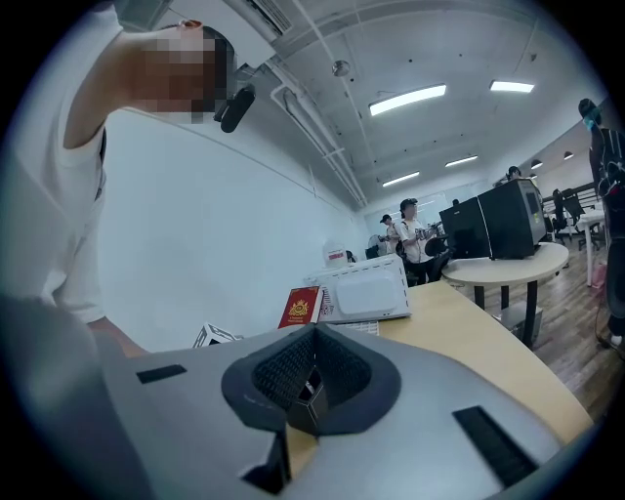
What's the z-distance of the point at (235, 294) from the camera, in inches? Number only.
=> 31.8
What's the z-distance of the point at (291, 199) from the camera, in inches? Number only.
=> 65.6
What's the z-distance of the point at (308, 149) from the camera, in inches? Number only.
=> 105.5
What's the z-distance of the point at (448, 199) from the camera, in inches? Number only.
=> 157.2
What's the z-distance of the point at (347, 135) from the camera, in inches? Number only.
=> 116.1
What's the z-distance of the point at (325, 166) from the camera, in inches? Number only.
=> 139.5
